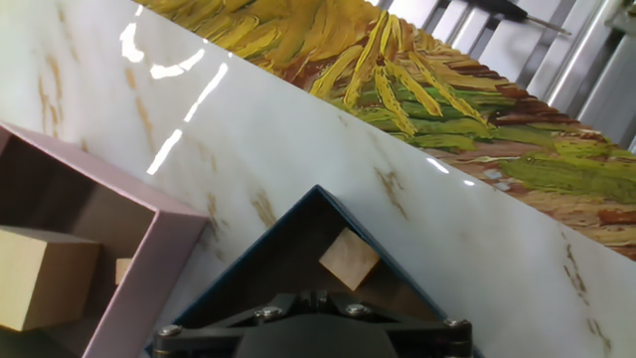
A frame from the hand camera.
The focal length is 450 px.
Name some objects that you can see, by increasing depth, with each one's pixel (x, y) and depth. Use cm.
pink box: [147, 237]; 27.9 cm
wooden block: [349, 258]; 29.6 cm
wooden block: [45, 276]; 30.8 cm
wooden block: [122, 265]; 33.2 cm
dark blue box: [284, 260]; 33.3 cm
sunflower painting: [368, 62]; 34.6 cm

